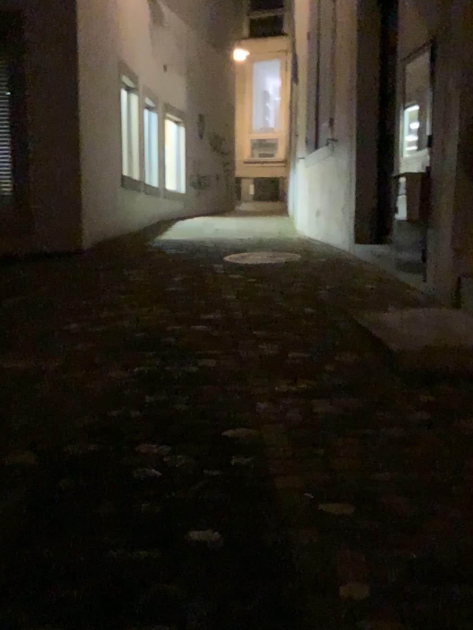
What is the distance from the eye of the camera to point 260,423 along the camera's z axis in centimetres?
278

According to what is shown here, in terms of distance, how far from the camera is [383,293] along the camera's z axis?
492 centimetres

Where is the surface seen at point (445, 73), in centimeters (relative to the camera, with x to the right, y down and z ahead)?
(126, -145, 451)

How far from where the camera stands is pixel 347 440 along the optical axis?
263 cm

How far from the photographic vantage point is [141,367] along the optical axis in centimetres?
337

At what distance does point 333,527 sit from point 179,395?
43.5 inches

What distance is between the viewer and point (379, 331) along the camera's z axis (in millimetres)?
3811

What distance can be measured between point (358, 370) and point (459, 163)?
5.90 feet

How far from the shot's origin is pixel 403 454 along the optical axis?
253 centimetres

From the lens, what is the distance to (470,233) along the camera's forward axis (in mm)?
4467

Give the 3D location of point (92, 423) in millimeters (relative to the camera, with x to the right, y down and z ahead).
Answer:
(-528, 397, 2746)

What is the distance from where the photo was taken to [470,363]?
3.21 meters

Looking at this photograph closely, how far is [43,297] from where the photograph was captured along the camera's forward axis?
15.5ft

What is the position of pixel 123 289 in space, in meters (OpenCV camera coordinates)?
(-0.74, -0.16, 4.98)
